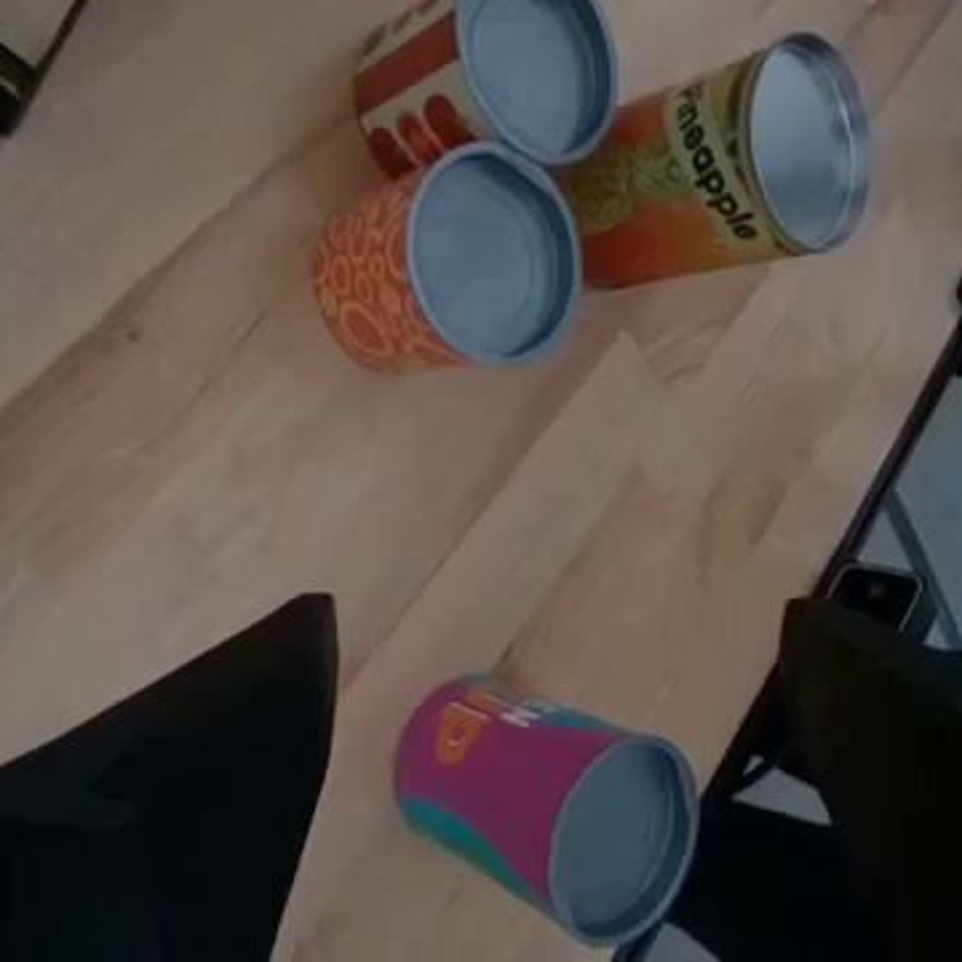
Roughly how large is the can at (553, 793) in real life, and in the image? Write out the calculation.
Actual span ≈ 10.3 cm
Edge pixels: (423, 705), (682, 880)
Span in pixels = √((682 - 423)² + (880 - 705)²) = 313 px
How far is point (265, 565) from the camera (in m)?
0.275
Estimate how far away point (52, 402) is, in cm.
23.3
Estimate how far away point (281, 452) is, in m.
0.275
